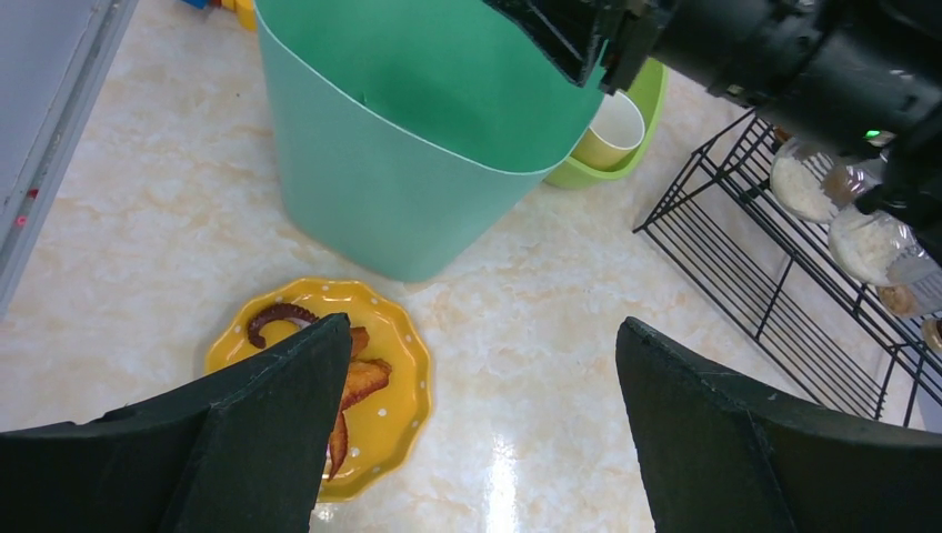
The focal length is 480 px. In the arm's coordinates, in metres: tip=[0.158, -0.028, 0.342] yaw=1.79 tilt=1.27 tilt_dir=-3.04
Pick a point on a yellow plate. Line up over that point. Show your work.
Yellow plate: pixel (387, 416)
Spot straight below the gripper: (356, 414)
Error right in the picture ≈ 0.027 m
Error up in the picture ≈ -0.002 m
Picture right, in the arm's axes = (cos(yaw), sin(yaw)) = (cos(1.79), sin(1.79)) = (-0.217, 0.976)
Picture up, in the arm's axes = (-sin(yaw), cos(yaw)) = (-0.976, -0.217)
Move = error right × picture right + error up × picture up = 0.027 × (-0.217, 0.976) + (-0.002) × (-0.976, -0.217) = (-0.004, 0.027) m
Target = tip + move = (0.158, -0.028) + (-0.004, 0.027) = (0.154, -0.001) m
Distance to move = √((-0.004)² + 0.027²) = 0.027 m
Lined up already (within 0.02 m)? 0.027 ≥ 0.02, so no
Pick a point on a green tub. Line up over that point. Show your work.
Green tub: pixel (430, 117)
Spot straight below the gripper: (356, 414)
Error right in the picture ≈ 0.047 m
Error up in the picture ≈ 0.318 m
Picture right, in the arm's axes = (cos(yaw), sin(yaw)) = (cos(1.79), sin(1.79)) = (-0.217, 0.976)
Picture up, in the arm's axes = (-sin(yaw), cos(yaw)) = (-0.976, -0.217)
Move = error right × picture right + error up × picture up = 0.047 × (-0.217, 0.976) + 0.318 × (-0.976, -0.217) = (-0.321, -0.023) m
Target = tip + move = (0.158, -0.028) + (-0.321, -0.023) = (-0.163, -0.051) m
Distance to move = √((-0.321)² + (-0.023)²) = 0.322 m
Lined up already (within 0.02 m)? 0.322 ≥ 0.02, so no
